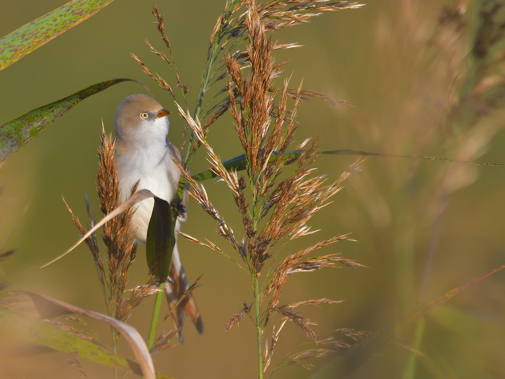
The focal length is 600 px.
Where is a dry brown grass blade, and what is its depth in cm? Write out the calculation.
Pixel: (107, 218)
Edge pixels: (40, 267), (147, 189)
Apparent span = √((147 − 40)² + (267 − 189)²) = 132 px
True span ≈ 7.0 cm
Distance from the camera = focal length × true span ÷ apparent span = 600 × 7.0 ÷ 132 = 31.8 cm
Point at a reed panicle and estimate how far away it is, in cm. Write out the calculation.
Pixel: (114, 241)
Edge pixels: (102, 126), (116, 348)
Apparent span = √((116 − 102)² + (348 − 126)²) = 222 px
True span ≈ 12.5 cm
Distance from the camera = focal length × true span ÷ apparent span = 600 × 12.5 ÷ 222 = 33.8 cm
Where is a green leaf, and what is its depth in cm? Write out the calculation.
Pixel: (160, 240)
Edge pixels: (159, 280), (161, 199)
Apparent span = √((161 − 159)² + (280 − 199)²) = 81 px
True span ≈ 4.5 cm
Distance from the camera = focal length × true span ÷ apparent span = 600 × 4.5 ÷ 81 = 33.3 cm
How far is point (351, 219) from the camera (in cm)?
50.8
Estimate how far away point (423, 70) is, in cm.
43.2
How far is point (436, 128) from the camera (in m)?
0.41
